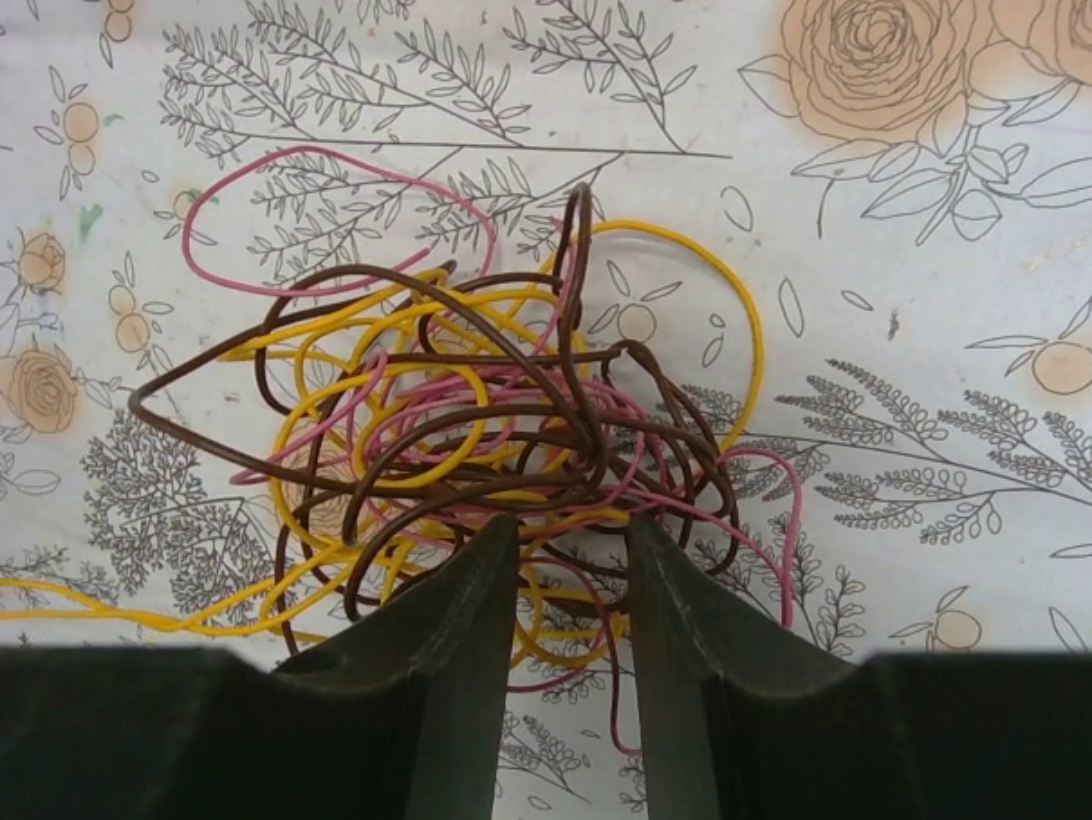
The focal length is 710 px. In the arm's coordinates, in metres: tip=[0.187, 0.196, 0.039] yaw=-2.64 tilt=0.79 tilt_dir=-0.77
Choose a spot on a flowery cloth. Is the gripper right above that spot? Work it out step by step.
Flowery cloth: at (921, 176)
Where the gripper would land: (586, 520)
Error right in the image ~ 0.068 m
Error up in the image ~ 0.074 m
Image right, in the arm's axes = (cos(yaw), sin(yaw)) = (cos(-2.64), sin(-2.64)) = (-0.877, -0.481)
Image up, in the arm's axes = (-sin(yaw), cos(yaw)) = (0.481, -0.877)
Move = error right * image right + error up * image up = 0.068 * (-0.877, -0.481) + 0.074 * (0.481, -0.877) = (-0.024, -0.098) m
Target = tip + move = (0.187, 0.196) + (-0.024, -0.098) = (0.163, 0.098) m
Length of the move = sqrt((-0.024)**2 + (-0.098)**2) = 0.101 m
Lined up (within 0.02 m)? 0.101 >= 0.02, so no
